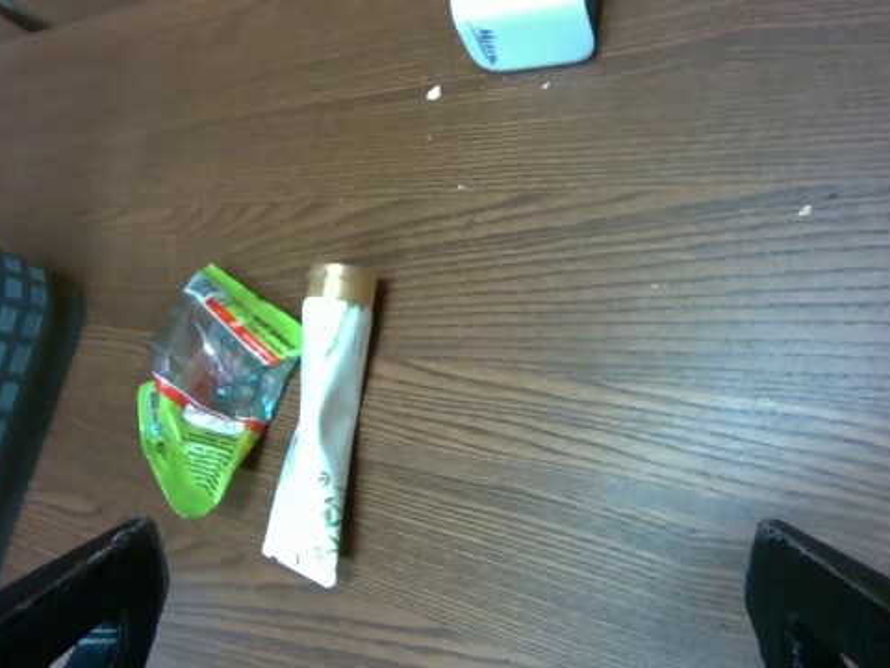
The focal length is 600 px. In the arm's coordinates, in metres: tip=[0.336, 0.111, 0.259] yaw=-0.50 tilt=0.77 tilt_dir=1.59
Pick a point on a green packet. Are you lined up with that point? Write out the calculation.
Green packet: at (228, 336)
Where the gripper would land if it went straight down: (663, 492)
Offset right in the picture ≈ -0.308 m
Offset up in the picture ≈ 0.110 m
Picture right, in the arm's axes = (cos(yaw), sin(yaw)) = (cos(-0.50), sin(-0.50)) = (0.878, -0.479)
Picture up, in the arm's axes = (-sin(yaw), cos(yaw)) = (0.479, 0.878)
Move = offset right × picture right + offset up × picture up = -0.308 × (0.878, -0.479) + 0.110 × (0.479, 0.878) = (-0.218, 0.244) m
Goal = tip + move = (0.336, 0.111) + (-0.218, 0.244) = (0.118, 0.355) m
Length of the move = √((-0.218)² + 0.244²) = 0.327 m
Lined up (within 0.02 m)? 0.327 ≥ 0.02, so no
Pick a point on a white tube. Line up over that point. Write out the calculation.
White tube: at (303, 531)
Where the gripper would land if it went straight down: (663, 492)
Offset right in the picture ≈ -0.228 m
Offset up in the picture ≈ -0.030 m
Picture right, in the arm's axes = (cos(yaw), sin(yaw)) = (cos(-0.50), sin(-0.50)) = (0.878, -0.479)
Picture up, in the arm's axes = (-sin(yaw), cos(yaw)) = (0.479, 0.878)
Move = offset right × picture right + offset up × picture up = -0.228 × (0.878, -0.479) + (-0.030) × (0.479, 0.878) = (-0.215, 0.083) m
Goal = tip + move = (0.336, 0.111) + (-0.215, 0.083) = (0.121, 0.194) m
Length of the move = √((-0.215)² + 0.083²) = 0.230 m
Already lined up (within 0.02 m)? 0.230 ≥ 0.02, so no
